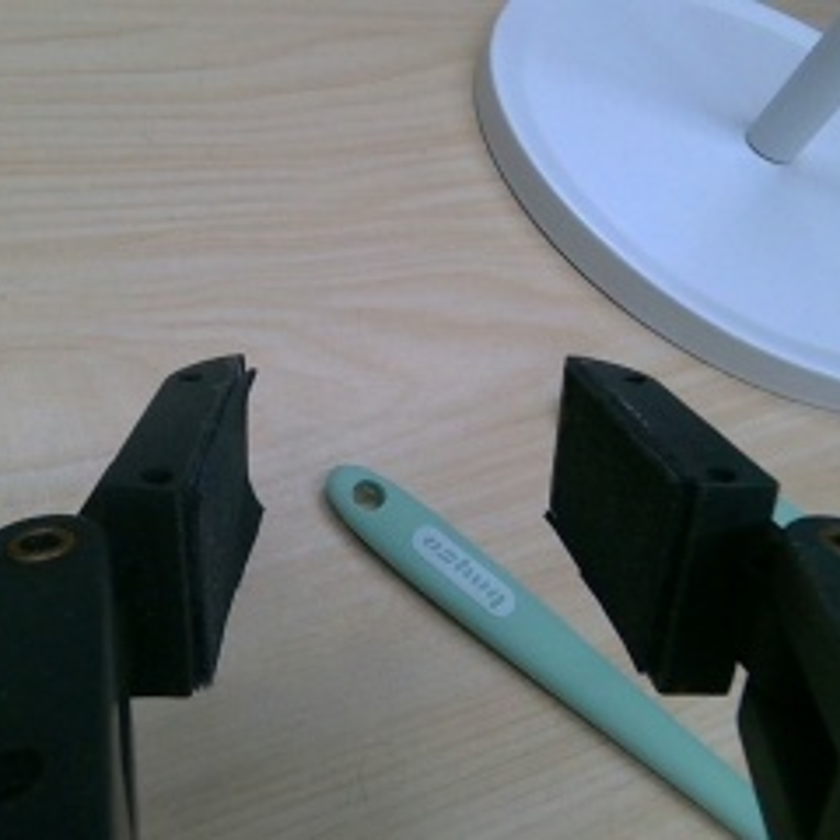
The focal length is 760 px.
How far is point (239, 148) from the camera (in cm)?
21.1
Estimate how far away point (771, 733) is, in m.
0.072
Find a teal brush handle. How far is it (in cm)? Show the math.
Location: (435, 558)
Edges: (531, 674), (569, 628)
Size in pixels = √((569 - 531)² + (674 - 628)²) = 60 px
Physical size ≈ 1.2 cm
Depth = focal length × physical size / size in pixels = 760 × 1.2 / 60 = 15.2 cm
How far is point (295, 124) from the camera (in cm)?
22.3
